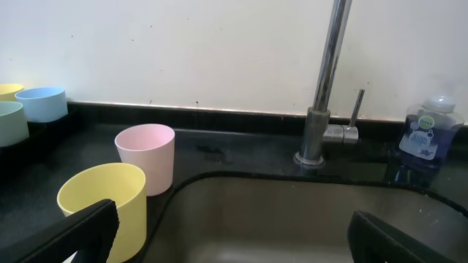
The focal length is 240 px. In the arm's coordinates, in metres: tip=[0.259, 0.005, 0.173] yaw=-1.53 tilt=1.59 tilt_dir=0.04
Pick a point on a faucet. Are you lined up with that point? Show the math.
Faucet: at (327, 80)
Spot straight below the gripper: below the image
Gap right in the image ~ 0.141 m
Gap up in the image ~ 0.297 m
Image right, in the arm's axes = (cos(yaw), sin(yaw)) = (cos(-1.53), sin(-1.53)) = (0.041, -0.999)
Image up, in the arm's axes = (-sin(yaw), cos(yaw)) = (0.999, 0.041)
Move = gap right * image right + gap up * image up = 0.141 * (0.041, -0.999) + 0.297 * (0.999, 0.041) = (0.302, -0.129) m
Target = tip + move = (0.259, 0.005) + (0.302, -0.129) = (0.561, -0.124) m
Distance to move = sqrt(0.302**2 + (-0.129)**2) = 0.328 m
Lined up (within 0.02 m)? 0.328 >= 0.02, so no
